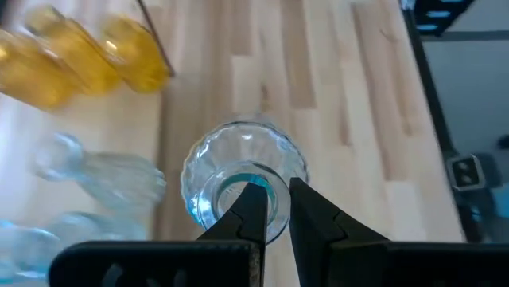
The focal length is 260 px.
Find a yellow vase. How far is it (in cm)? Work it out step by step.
Location: (66, 39)
Opposite edges: (59, 60), (89, 34)
Size in the image = √((89 - 59)² + (60 - 34)²) = 40 px
True size ≈ 4.3 cm
Distance = focal length · true size / size in the image = 260 · 4.3 / 40 = 27.9 cm
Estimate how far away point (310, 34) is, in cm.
45.6
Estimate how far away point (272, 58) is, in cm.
43.7
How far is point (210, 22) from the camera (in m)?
0.458
